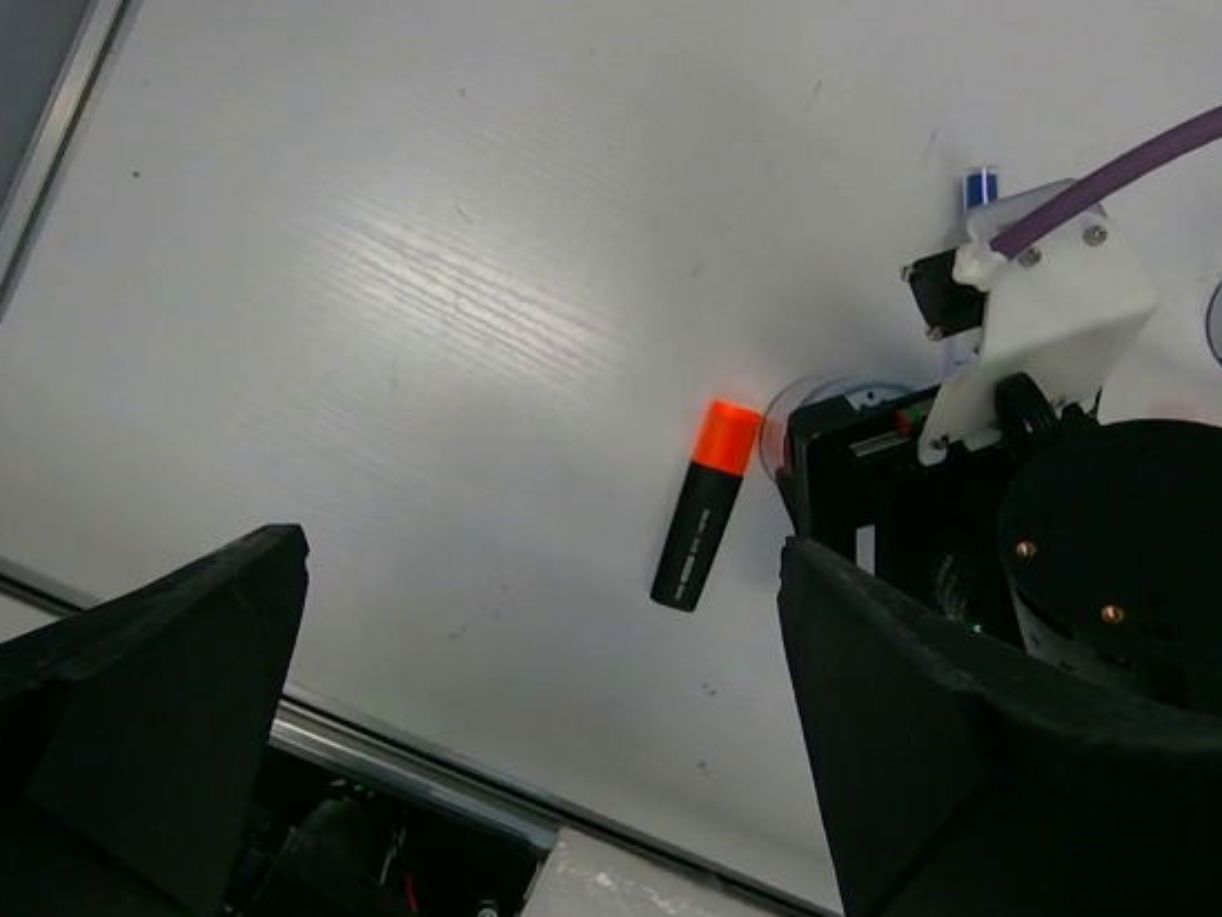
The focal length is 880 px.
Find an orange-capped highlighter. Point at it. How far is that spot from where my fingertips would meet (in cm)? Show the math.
Where the fingertips would meet: pixel (536, 551), depth ≈ 14.9 cm
Orange-capped highlighter: pixel (722, 455), depth ≈ 42.6 cm
Ahead = object depth - fingertip depth = 42.6 - 14.9 = 27.7 cm
Right of the fingertips ≈ 7.9 cm
Down from the fingertips ≈ -1.6 cm
Straight-line distance = sqrt(ahead^2 + right^2 + down^2) = sqrt(27.7^2 + 7.9^2 + (-1.6)^2) = 28.8 cm
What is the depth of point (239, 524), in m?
0.429
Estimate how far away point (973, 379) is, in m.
0.242
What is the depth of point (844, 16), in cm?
42.7
